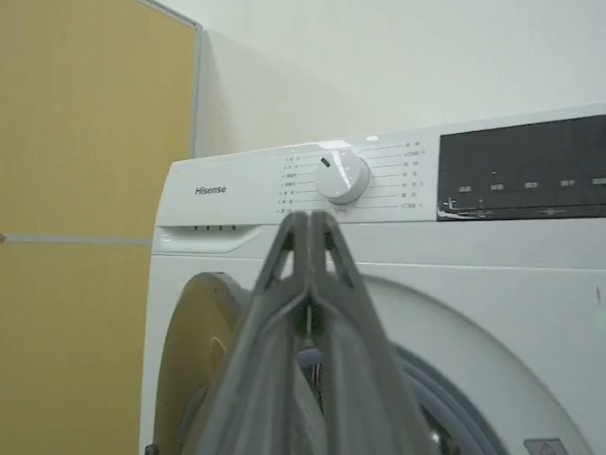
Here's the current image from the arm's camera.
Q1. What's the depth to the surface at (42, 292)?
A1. 99.5 centimetres.

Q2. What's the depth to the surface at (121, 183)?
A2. 114.7 centimetres.

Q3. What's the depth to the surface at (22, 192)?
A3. 95.2 centimetres.

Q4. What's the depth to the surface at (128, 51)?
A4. 114.6 centimetres.

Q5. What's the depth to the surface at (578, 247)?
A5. 34.6 centimetres.

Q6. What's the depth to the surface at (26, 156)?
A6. 95.7 centimetres.

